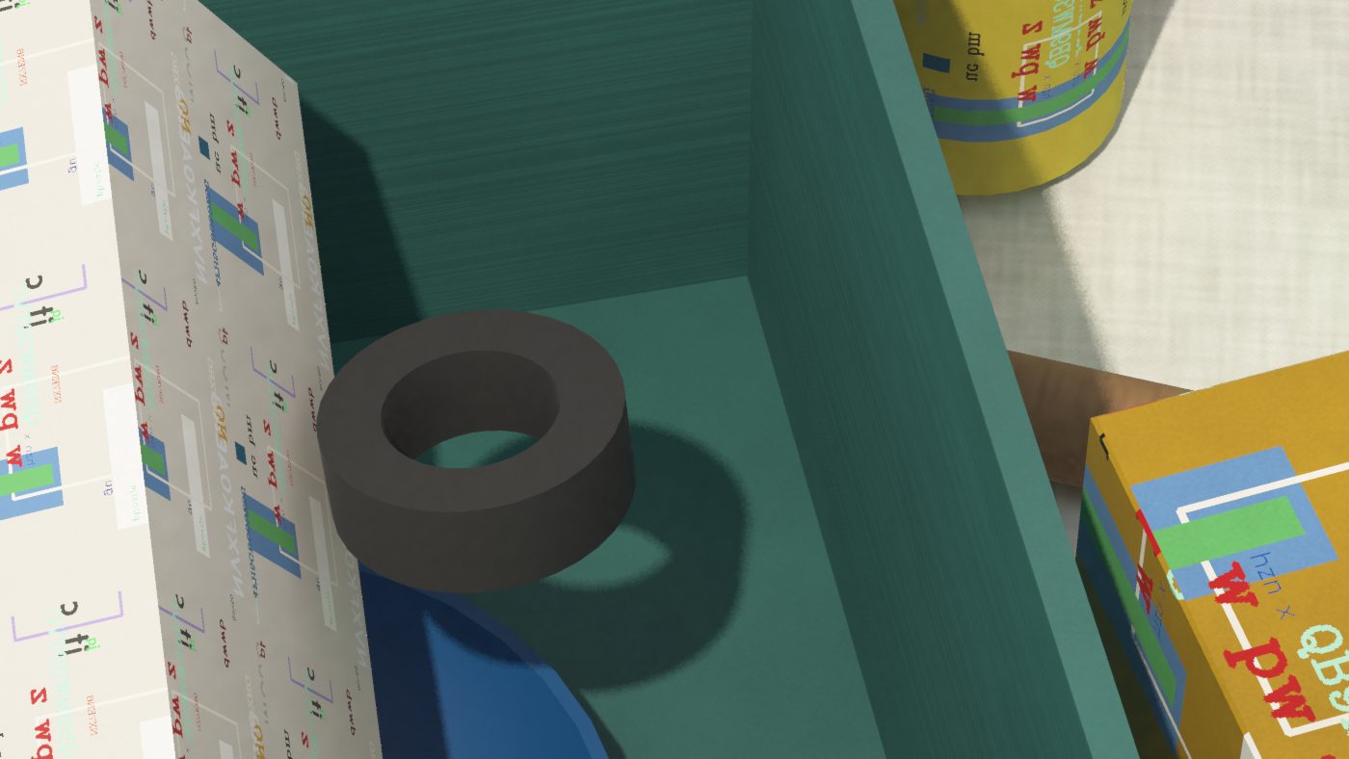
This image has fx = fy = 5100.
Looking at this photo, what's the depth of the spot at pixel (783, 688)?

around 102.2 centimetres

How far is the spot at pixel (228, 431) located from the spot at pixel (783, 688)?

around 18.8 centimetres

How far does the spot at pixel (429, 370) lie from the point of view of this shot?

around 91.1 centimetres

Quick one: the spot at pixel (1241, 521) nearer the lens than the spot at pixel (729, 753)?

yes

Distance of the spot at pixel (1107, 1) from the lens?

around 106.9 centimetres

